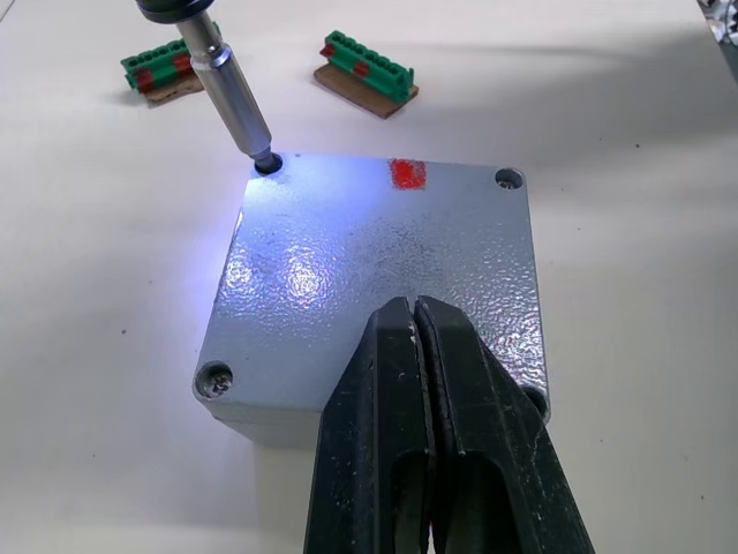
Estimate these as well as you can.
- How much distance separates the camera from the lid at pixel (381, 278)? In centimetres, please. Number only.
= 10.5
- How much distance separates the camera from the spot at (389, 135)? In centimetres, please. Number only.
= 19.6
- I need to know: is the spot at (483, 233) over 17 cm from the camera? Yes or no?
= no
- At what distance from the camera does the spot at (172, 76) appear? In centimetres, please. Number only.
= 20.3
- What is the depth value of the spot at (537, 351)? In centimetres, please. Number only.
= 9.5
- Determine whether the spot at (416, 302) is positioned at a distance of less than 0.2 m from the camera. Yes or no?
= yes
